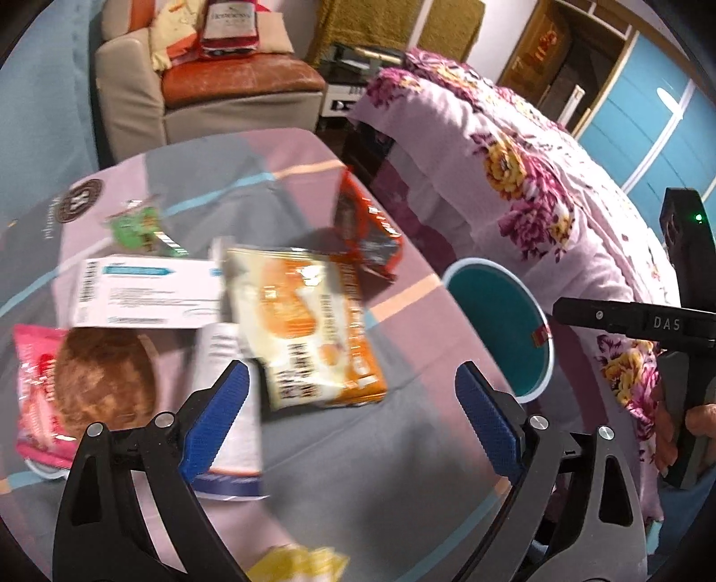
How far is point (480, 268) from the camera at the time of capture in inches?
16.15

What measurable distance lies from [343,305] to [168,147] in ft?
1.145

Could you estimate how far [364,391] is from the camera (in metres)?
0.186

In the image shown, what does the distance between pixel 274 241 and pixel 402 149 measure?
51.7 cm

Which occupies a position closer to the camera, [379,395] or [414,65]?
[379,395]

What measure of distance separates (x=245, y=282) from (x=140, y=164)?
0.281 metres

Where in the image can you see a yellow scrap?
(299, 564)

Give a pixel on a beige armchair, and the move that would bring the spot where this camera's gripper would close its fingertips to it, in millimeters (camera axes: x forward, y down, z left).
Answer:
(215, 99), offset (577, -710, 476)

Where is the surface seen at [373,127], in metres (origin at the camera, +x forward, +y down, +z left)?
(0.656, -0.447, -0.065)

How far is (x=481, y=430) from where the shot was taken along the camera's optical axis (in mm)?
83

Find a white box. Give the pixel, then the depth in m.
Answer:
[142, 293], 0.154 m

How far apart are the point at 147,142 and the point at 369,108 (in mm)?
786

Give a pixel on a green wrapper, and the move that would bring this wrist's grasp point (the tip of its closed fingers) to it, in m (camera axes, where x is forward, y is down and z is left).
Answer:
(134,224), offset (0.048, -0.093, 0.186)

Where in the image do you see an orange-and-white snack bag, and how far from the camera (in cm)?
(308, 322), 19.4 cm

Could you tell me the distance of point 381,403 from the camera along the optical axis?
0.200 m

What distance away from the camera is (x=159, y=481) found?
0.142 feet

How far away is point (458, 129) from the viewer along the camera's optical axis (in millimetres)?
475

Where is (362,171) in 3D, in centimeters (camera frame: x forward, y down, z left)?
(87.4, -40.9, -4.1)

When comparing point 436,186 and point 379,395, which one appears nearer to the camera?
point 379,395

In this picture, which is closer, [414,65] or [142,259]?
[142,259]

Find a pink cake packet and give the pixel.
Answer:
(39, 399)

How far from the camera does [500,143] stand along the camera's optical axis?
1.422 ft

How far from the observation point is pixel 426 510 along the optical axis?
159 mm
